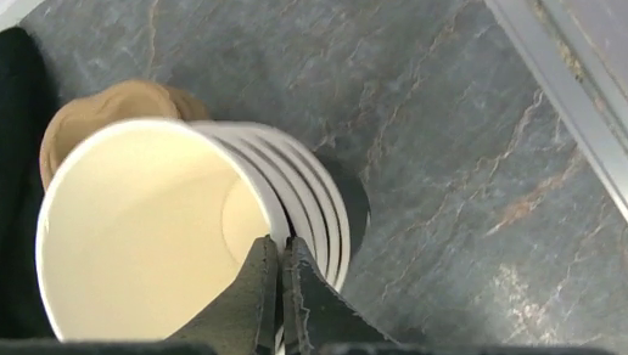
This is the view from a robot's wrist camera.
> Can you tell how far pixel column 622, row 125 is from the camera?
roughly 12.5 inches
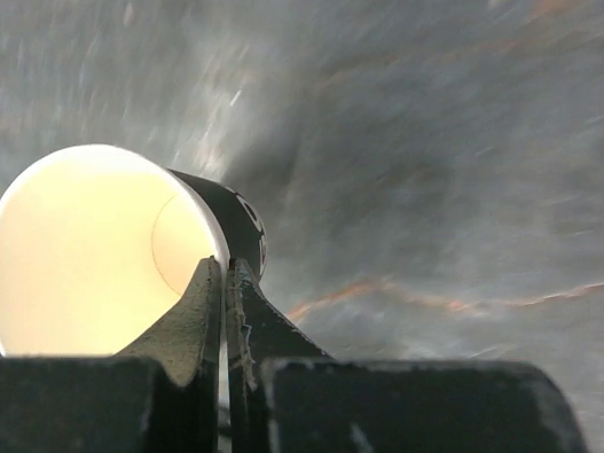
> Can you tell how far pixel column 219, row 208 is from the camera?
roughly 6.7 inches
